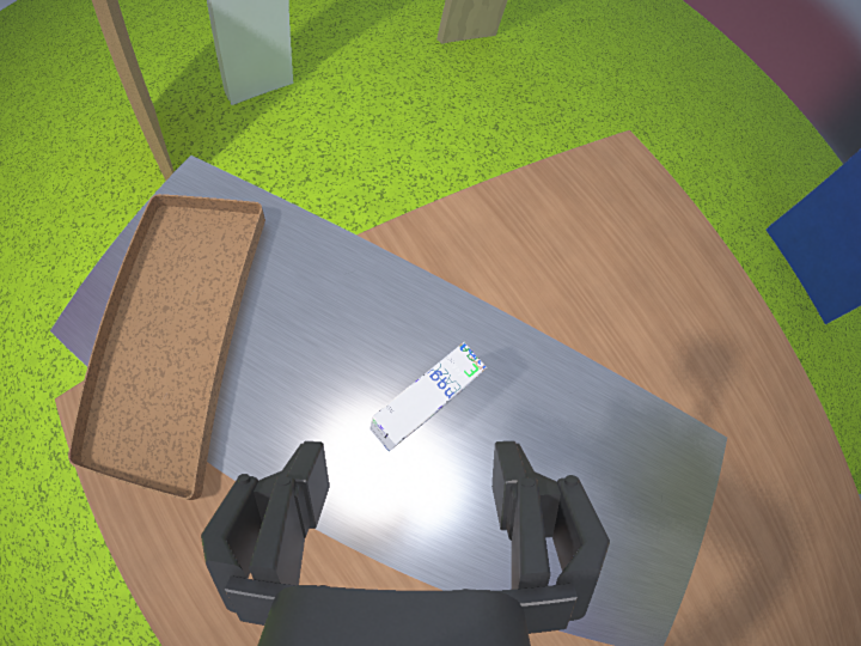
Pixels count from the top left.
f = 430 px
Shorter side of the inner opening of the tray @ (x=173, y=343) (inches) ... 4.8
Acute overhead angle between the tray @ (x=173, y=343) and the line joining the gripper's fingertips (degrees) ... 85
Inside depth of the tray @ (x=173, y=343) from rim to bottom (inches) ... 0.7
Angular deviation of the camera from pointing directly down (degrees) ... 24
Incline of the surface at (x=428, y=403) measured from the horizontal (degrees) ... 0
